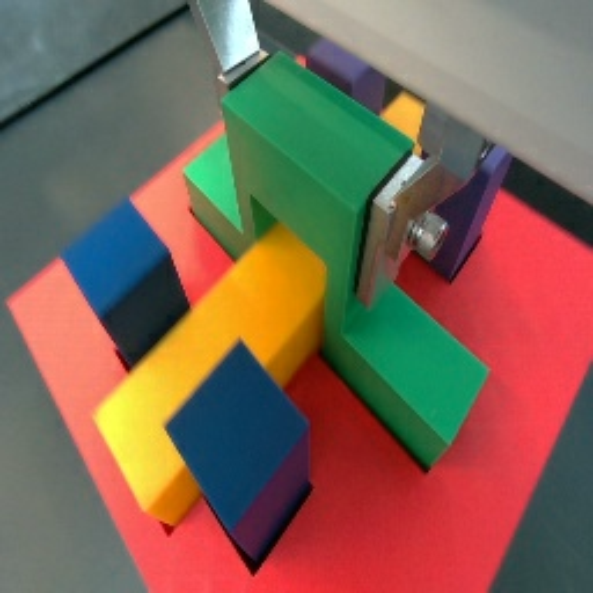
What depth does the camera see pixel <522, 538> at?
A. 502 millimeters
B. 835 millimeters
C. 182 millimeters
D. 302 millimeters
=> C
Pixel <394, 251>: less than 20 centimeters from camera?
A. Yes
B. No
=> A
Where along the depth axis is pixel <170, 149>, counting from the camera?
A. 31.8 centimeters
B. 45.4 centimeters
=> A
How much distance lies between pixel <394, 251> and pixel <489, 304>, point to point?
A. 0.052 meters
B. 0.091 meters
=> B
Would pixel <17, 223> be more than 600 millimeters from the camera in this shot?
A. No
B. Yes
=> A
